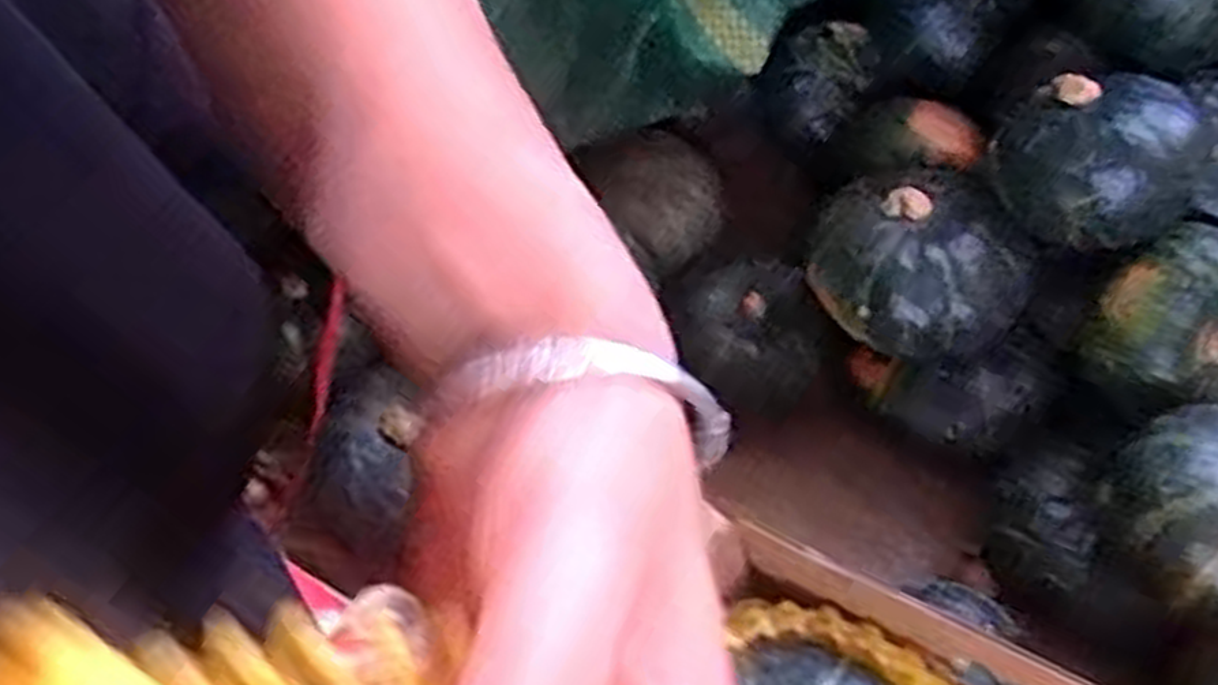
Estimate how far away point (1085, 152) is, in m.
0.405
